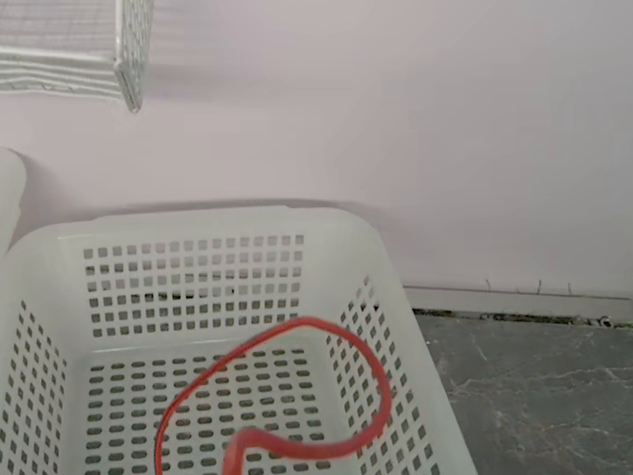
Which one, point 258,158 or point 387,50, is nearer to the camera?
point 387,50

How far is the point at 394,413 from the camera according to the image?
38.5 centimetres

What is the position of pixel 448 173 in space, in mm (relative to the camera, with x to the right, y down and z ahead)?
(99, -49, 486)

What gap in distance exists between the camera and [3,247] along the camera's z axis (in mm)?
373

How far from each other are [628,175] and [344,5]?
267 millimetres

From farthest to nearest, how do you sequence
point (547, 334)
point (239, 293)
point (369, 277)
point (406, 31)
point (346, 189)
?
point (547, 334), point (346, 189), point (239, 293), point (369, 277), point (406, 31)

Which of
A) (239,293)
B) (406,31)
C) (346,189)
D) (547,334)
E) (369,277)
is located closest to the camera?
(406,31)

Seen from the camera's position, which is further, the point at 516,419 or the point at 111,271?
the point at 516,419

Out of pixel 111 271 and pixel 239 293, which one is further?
pixel 239 293

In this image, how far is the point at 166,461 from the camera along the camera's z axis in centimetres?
40.3

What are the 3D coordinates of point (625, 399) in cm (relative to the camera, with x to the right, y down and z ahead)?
(23.2, 11.4, 51.2)

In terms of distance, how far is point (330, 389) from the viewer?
1.487 feet

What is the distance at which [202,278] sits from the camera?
0.440 meters

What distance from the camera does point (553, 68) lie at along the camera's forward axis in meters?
0.425

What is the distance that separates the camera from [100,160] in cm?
44.8

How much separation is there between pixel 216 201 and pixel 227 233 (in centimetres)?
6.9

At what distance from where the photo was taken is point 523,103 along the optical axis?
445 millimetres

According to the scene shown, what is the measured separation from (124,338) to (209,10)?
9.40 inches

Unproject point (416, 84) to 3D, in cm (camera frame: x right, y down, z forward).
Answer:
(6.7, -10.2, 42.4)

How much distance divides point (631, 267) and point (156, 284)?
0.422 metres

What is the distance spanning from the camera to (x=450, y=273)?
0.570 meters

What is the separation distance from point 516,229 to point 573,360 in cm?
10.7

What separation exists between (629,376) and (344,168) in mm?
277
